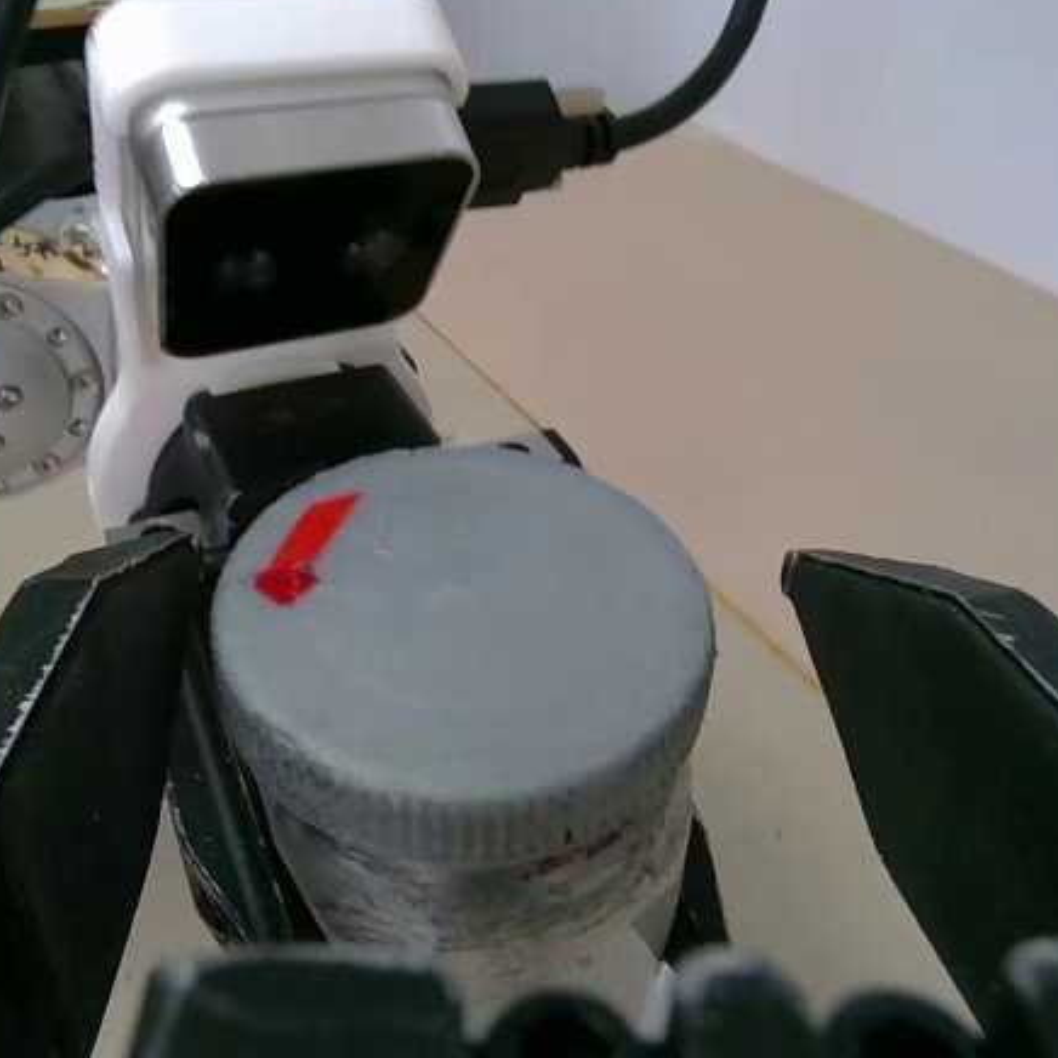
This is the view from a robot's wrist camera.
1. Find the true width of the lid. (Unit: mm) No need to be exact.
45 millimeters
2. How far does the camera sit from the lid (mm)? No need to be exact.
87 millimeters
